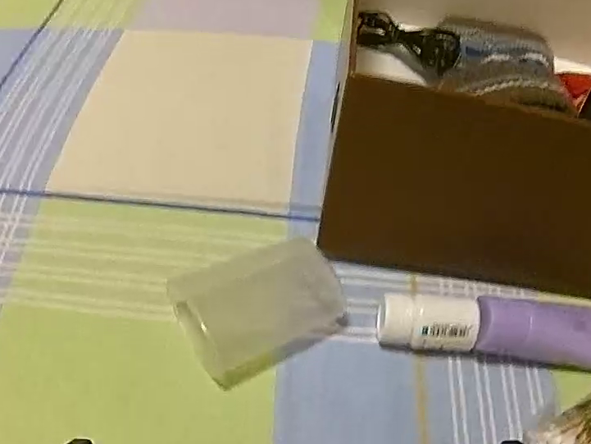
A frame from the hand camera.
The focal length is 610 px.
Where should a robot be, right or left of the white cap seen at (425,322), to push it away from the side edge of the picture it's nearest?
right
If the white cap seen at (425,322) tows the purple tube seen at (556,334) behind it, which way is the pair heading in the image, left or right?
left
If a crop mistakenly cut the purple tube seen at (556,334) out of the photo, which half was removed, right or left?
right
